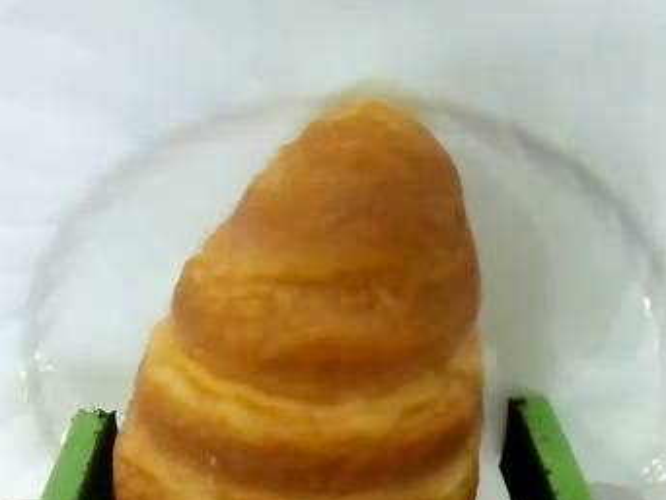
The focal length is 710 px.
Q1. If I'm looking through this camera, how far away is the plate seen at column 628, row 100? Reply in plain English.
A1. That's 0.106 meters.

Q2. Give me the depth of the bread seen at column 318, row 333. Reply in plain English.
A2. I'd say 0.102 meters.

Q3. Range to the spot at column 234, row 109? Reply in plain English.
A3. Approximately 0.113 meters.

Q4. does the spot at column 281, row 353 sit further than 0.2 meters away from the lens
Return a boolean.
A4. false

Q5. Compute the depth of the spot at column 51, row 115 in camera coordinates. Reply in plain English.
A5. It's 0.114 meters away.

